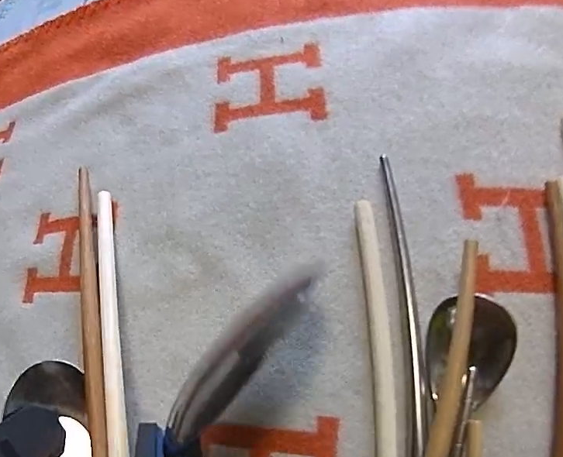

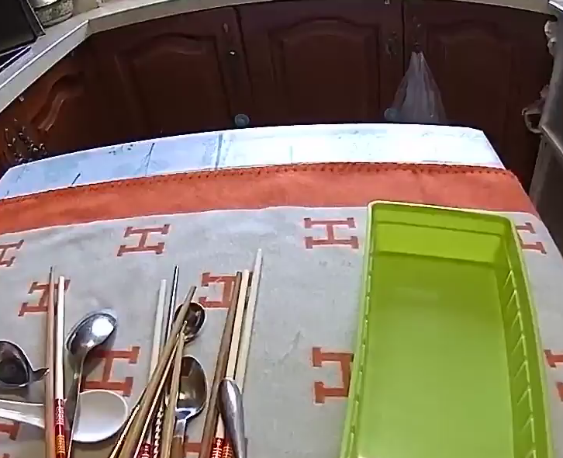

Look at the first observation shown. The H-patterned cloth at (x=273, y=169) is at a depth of 17 cm.
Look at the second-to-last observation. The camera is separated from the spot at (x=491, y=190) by 14 cm.
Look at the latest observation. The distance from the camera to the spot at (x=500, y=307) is 34 cm.
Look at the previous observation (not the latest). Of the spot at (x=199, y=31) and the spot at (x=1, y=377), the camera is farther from the spot at (x=199, y=31).
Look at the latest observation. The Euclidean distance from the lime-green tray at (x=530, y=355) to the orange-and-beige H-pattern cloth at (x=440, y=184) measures 24 cm.
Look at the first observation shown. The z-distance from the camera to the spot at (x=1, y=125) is 25 cm.
